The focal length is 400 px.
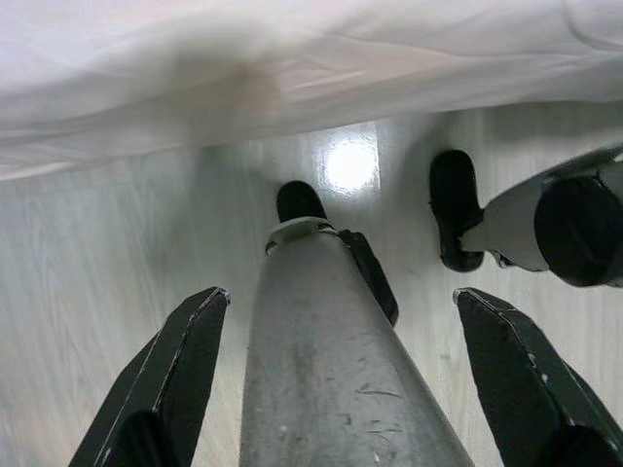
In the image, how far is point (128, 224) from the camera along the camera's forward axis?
0.62 metres

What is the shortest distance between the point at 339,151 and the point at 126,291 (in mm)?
408

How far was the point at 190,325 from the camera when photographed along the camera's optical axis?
0.286ft

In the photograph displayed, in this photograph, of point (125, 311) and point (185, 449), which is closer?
point (185, 449)

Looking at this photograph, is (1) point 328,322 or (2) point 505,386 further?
(1) point 328,322

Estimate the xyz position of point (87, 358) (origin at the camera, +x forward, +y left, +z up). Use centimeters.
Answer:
(66.4, 38.2, -21.3)

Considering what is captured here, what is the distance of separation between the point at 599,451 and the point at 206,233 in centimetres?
59.9

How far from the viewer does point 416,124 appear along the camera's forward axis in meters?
0.60

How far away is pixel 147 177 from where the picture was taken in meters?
0.61

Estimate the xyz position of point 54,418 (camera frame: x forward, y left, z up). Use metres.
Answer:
(0.686, 0.451, -0.324)

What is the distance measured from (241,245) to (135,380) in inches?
21.99

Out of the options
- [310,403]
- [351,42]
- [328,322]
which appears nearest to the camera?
[310,403]

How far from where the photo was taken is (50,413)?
2.246 feet

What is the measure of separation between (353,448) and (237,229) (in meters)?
0.53

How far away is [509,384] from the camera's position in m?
0.08

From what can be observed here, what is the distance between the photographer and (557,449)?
69mm

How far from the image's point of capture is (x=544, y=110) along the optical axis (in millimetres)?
588

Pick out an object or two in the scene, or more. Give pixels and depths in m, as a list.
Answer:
- silver robot leg (331, 370): 0.136 m
